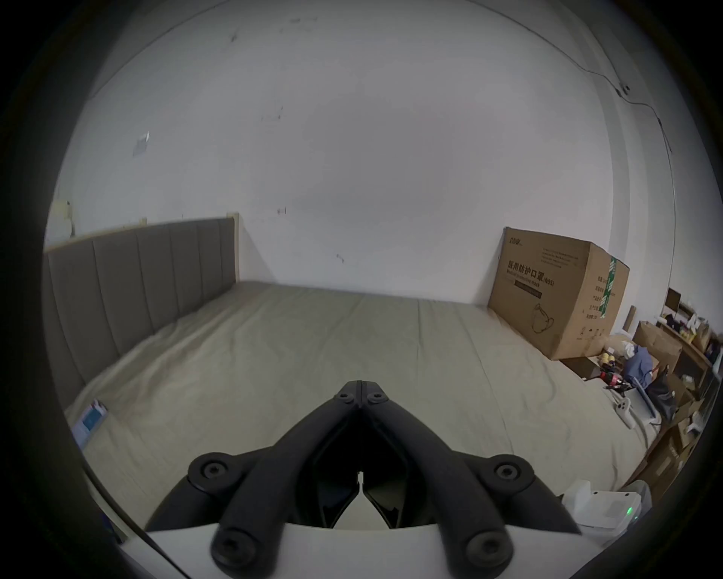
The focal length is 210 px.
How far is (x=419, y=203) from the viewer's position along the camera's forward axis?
3.342 feet

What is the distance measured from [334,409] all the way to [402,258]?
3.536ft

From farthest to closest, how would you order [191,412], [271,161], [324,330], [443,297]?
[443,297] → [271,161] → [324,330] → [191,412]

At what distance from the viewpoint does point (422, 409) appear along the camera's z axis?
0.420 metres

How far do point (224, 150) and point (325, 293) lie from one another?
1.037 m

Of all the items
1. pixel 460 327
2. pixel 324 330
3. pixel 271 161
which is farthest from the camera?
pixel 271 161

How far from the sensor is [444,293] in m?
1.183

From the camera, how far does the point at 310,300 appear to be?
3.072ft

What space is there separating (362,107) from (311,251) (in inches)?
32.75

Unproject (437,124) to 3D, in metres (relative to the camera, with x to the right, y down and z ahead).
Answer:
(0.404, -0.887, 0.870)

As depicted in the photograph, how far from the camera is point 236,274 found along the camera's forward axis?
1.078 meters

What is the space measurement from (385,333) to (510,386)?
45.2 cm

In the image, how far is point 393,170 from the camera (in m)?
0.964

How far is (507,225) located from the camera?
104.9 centimetres

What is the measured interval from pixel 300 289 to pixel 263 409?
0.768 meters

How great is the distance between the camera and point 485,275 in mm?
1148

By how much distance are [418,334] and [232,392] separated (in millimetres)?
621

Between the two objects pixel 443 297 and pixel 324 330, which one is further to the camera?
pixel 443 297

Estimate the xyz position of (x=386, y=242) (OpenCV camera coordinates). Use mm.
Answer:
(125, -245, 1085)

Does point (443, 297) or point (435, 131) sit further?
point (443, 297)

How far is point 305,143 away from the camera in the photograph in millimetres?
910

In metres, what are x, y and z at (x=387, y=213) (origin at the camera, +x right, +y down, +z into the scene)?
(0.130, -0.390, 1.036)
